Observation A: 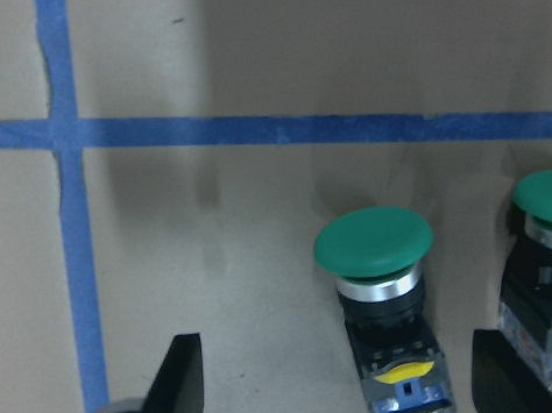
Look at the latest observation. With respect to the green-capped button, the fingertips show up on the left side of the frame.
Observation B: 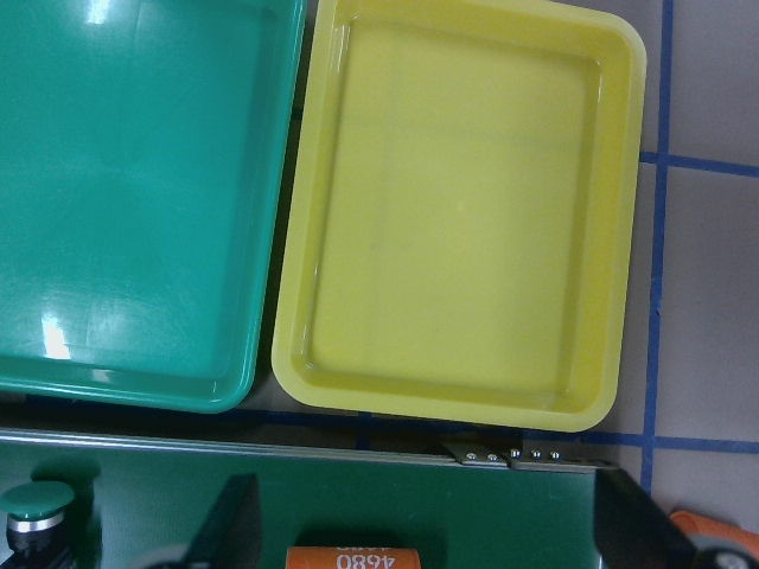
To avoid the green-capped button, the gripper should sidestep right.
